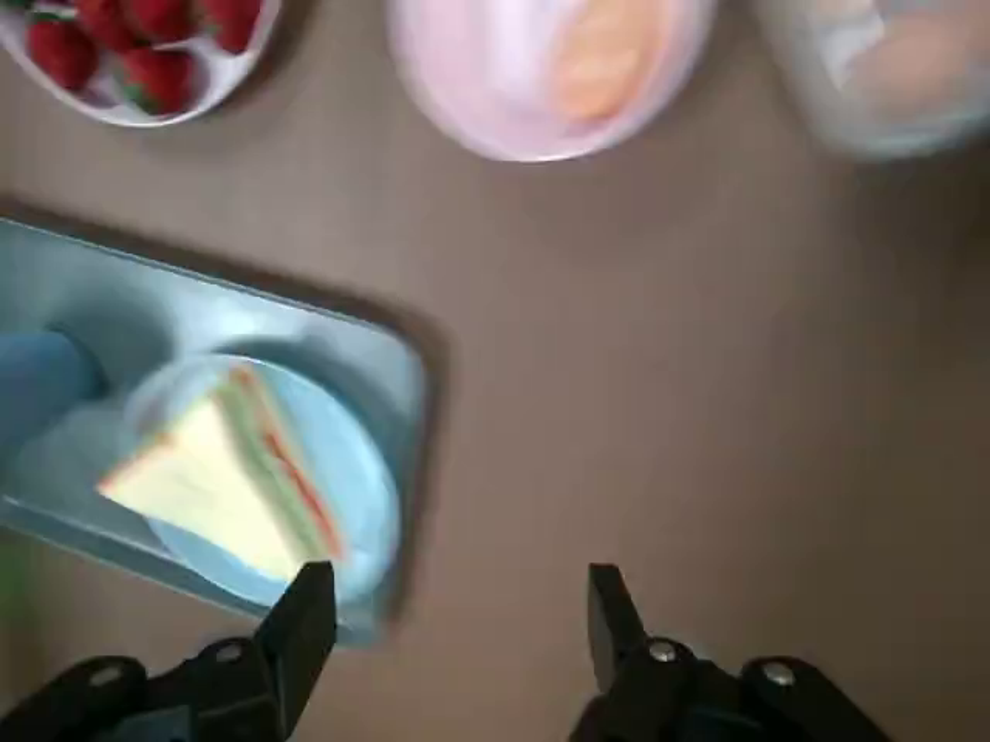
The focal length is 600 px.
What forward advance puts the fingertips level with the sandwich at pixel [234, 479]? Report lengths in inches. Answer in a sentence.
The forward offset of the sandwich at pixel [234, 479] from the gripper's fingertips along the gripper's pointing direction is 6.6 in.
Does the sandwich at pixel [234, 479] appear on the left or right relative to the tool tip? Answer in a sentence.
The sandwich at pixel [234, 479] lies to the gripper's left.
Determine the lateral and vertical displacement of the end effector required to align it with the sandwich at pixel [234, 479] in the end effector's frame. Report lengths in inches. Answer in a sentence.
Aligning the claw with the sandwich at pixel [234, 479] in the gripper's own frame takes 5.3 in left and 0.9 in down.
